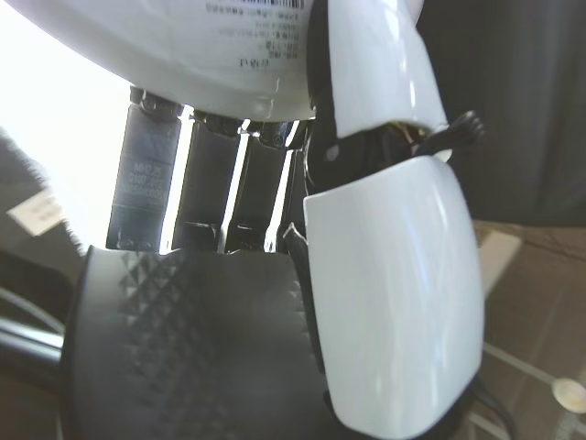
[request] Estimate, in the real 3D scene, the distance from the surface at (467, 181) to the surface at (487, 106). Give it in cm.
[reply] 23.9 cm
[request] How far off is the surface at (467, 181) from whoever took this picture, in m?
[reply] 0.952 m
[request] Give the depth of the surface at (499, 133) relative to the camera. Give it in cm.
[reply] 81.6 cm
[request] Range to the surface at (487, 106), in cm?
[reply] 78.2 cm
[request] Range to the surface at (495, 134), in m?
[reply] 0.819 m
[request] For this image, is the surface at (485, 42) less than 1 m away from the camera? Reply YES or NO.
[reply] YES
